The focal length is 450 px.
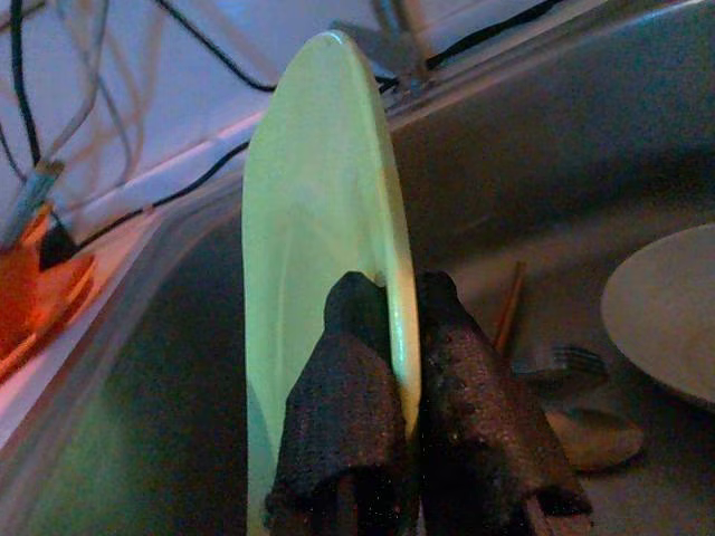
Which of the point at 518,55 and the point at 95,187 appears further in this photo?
the point at 95,187

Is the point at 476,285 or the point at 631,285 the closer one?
the point at 631,285

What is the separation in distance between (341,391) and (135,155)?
1.626 feet

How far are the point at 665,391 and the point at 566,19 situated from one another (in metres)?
0.302

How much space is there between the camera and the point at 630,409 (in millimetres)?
291

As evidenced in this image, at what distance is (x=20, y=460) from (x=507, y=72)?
0.394m

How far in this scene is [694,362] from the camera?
0.279m

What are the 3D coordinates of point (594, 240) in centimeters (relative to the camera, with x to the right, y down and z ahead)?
(20.9, -1.9, 39.6)

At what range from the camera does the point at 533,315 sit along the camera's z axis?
1.234ft

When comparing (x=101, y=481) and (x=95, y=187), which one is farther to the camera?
(x=95, y=187)

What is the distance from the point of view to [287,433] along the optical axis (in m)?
0.060

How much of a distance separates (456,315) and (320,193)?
0.094 metres

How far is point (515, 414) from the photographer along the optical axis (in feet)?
0.191

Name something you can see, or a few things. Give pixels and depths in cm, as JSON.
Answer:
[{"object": "fork", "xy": [564, 362], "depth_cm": 32.1}, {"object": "white dish", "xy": [670, 314], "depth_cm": 31.1}]

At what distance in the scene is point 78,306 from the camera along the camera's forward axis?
1.159 ft

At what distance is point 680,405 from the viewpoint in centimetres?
28.0

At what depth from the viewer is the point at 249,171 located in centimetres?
22.7

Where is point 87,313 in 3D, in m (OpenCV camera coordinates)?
(-0.202, 0.038, 0.332)
